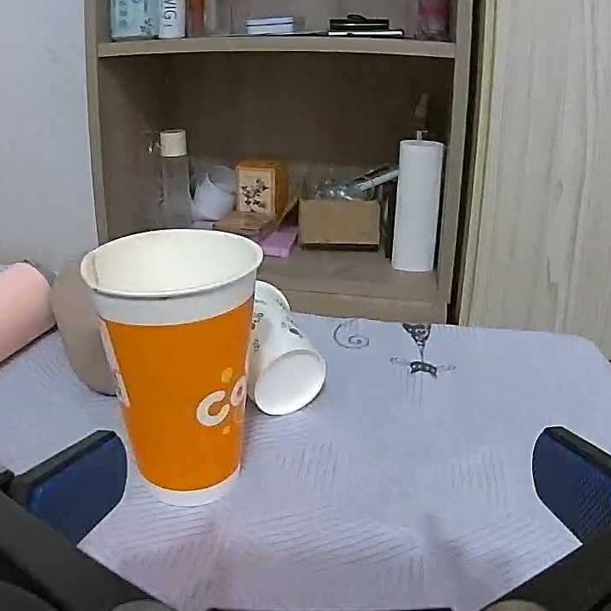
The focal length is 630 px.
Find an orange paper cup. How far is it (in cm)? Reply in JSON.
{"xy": [172, 295], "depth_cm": 26.7}
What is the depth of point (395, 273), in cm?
86.6
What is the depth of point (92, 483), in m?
0.11
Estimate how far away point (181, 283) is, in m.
0.33
